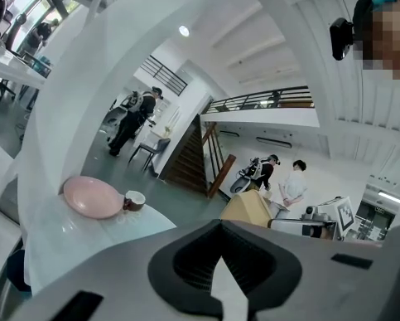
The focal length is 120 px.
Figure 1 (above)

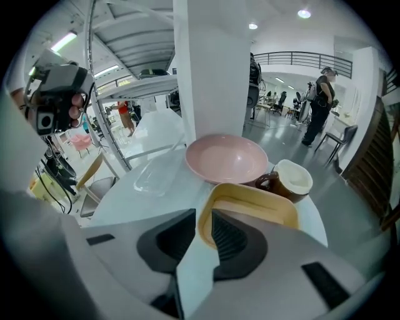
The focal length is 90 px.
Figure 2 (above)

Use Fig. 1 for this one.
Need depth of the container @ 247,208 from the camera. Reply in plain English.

I'd say 0.7 ft.

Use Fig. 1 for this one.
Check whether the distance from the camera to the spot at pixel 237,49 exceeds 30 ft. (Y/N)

N

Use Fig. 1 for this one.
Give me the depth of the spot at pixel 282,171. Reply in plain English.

Looks like 9.3 ft.

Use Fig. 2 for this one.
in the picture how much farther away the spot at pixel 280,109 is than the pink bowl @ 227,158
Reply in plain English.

Approximately 9.6 ft.

